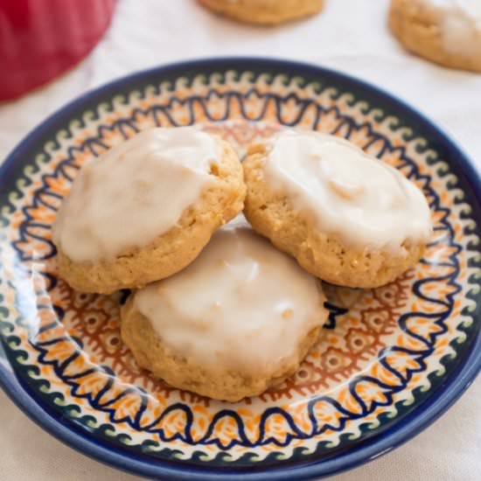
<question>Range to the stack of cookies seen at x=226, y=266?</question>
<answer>32.8 centimetres.</answer>
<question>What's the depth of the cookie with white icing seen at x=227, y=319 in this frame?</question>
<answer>31.5 centimetres.</answer>
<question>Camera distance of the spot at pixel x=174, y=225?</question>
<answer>31.7 centimetres.</answer>
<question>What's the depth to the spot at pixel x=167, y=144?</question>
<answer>33.9 centimetres.</answer>
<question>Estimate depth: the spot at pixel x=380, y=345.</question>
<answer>33.4 centimetres.</answer>
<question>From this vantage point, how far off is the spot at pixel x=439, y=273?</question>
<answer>35.0 centimetres.</answer>
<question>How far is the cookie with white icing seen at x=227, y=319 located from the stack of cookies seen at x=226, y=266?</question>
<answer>2.2 centimetres.</answer>
